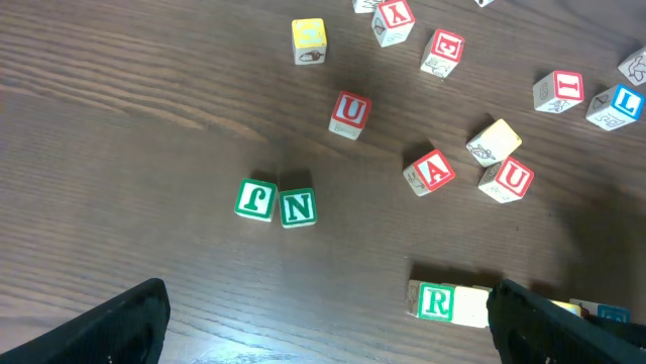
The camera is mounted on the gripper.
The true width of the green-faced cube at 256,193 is 3.0 cm.
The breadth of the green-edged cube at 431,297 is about 3.9 cm.
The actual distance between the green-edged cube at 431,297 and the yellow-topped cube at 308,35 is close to 25.6 cm.
